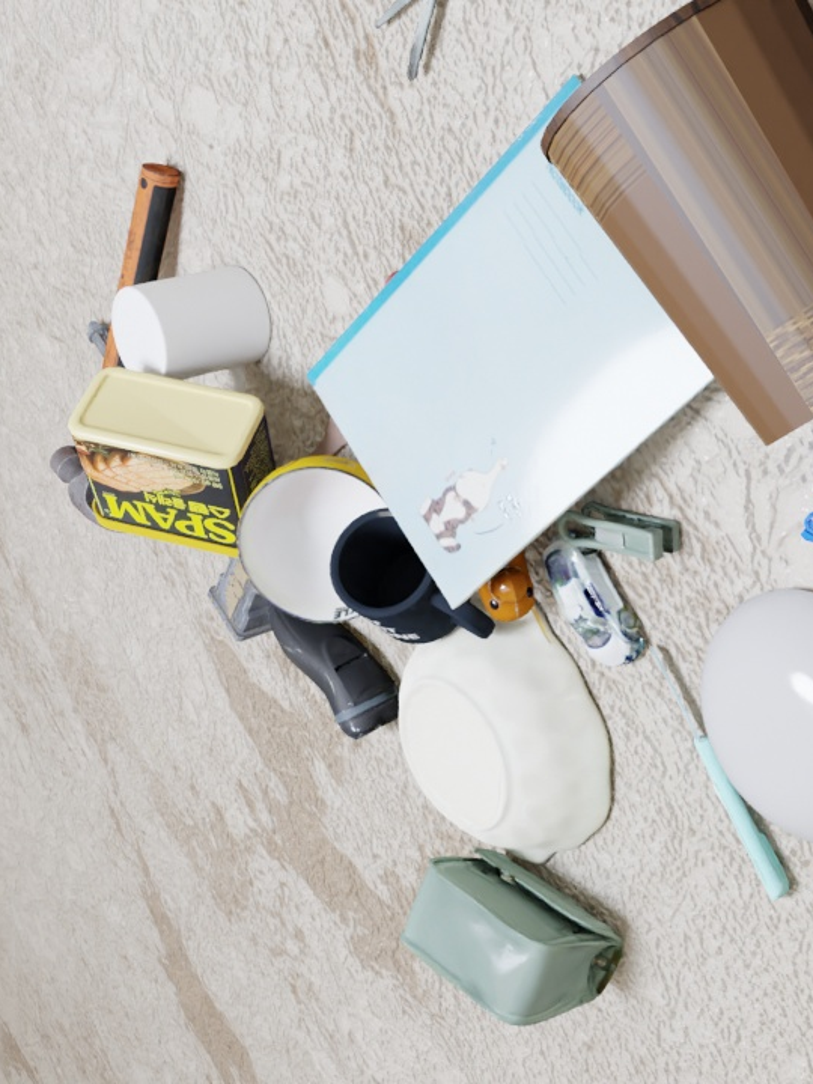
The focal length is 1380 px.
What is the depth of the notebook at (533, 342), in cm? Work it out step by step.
Edges: (577, 81), (453, 602)
Real span across the view ≈ 30.2 cm
Span in pixels = √((577 − 453)² + (602 − 81)²) = 536 px
Depth = focal length × real span ÷ span in pixels = 1380 × 30.2 ÷ 536 = 77.8 cm
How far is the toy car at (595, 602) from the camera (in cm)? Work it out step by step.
Edges: (557, 540), (625, 664)
Real span across the view ≈ 8.6 cm
Span in pixels = √((625 − 557)² + (664 − 540)²) = 141 px
Depth = focal length × real span ÷ span in pixels = 1380 × 8.6 ÷ 141 = 84.2 cm
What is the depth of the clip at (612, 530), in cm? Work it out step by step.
Edges: (559, 519), (681, 547)
Real span across the view ≈ 7.2 cm
Span in pixels = √((681 − 559)² + (547 − 519)²) = 125 px
Depth = focal length × real span ÷ span in pixels = 1380 × 7.2 ÷ 125 = 79.5 cm
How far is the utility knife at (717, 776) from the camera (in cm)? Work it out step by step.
Edges: (658, 645), (783, 896)
Real span across the view ≈ 16.5 cm
Span in pixels = √((783 − 658)² + (896 − 645)²) = 280 px
Depth = focal length × real span ÷ span in pixels = 1380 × 16.5 ÷ 280 = 81.3 cm
